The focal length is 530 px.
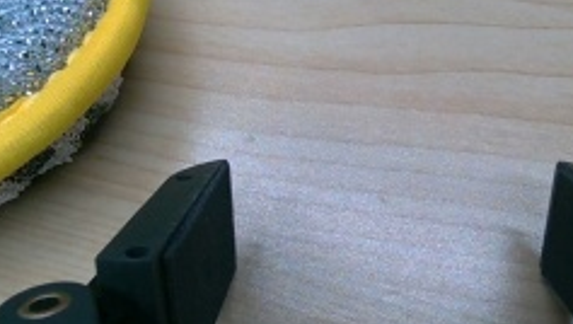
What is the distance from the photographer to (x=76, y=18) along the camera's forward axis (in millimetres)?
110

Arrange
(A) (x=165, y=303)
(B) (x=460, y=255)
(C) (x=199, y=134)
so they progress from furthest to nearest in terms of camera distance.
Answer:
1. (C) (x=199, y=134)
2. (B) (x=460, y=255)
3. (A) (x=165, y=303)

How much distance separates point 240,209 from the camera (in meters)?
0.117

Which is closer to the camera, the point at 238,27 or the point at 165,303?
the point at 165,303

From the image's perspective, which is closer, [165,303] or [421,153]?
[165,303]

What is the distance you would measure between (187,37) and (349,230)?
69mm

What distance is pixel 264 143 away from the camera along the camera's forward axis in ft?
0.409

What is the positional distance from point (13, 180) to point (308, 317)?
0.064m

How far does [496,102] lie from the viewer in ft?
0.408

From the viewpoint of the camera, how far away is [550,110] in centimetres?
12.2

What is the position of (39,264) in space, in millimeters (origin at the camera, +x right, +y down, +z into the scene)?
(-51, 22, 115)

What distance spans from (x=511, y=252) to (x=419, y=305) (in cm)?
2.3

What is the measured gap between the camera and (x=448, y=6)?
0.141 m

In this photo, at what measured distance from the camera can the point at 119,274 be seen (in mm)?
66

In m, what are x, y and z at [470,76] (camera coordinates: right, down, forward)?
(0.046, -0.022, 0.129)

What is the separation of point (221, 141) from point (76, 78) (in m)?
0.035

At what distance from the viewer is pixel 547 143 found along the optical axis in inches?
4.62

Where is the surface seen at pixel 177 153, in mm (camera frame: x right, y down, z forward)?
(-25, -2, 126)

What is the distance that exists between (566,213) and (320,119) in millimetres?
62

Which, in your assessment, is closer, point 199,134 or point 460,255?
point 460,255

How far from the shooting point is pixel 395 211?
113 millimetres

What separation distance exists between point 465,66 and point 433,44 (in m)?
0.010

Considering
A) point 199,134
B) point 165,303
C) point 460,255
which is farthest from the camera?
point 199,134
